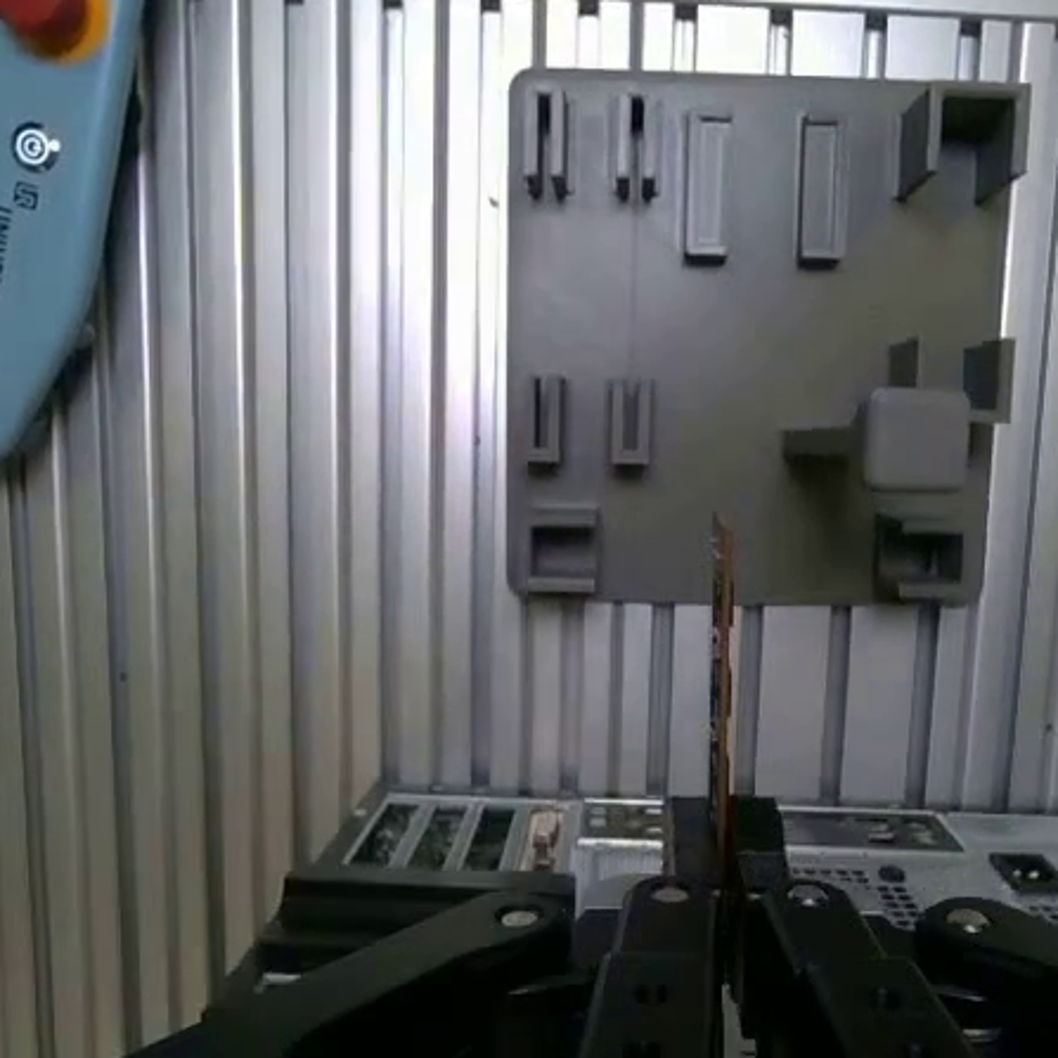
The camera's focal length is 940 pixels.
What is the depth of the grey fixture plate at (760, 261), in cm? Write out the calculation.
Real size: about 21.3 cm
Edge pixels: (753, 602), (769, 79)
Size in pixels = sqrt((769 - 753)^2 + (602 - 79)^2) = 523 px
Distance from the camera = focal length * real size / size in pixels = 940 * 21.3 / 523 = 38.3 cm
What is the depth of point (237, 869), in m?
0.418
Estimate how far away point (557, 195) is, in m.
0.375
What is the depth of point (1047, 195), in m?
0.392
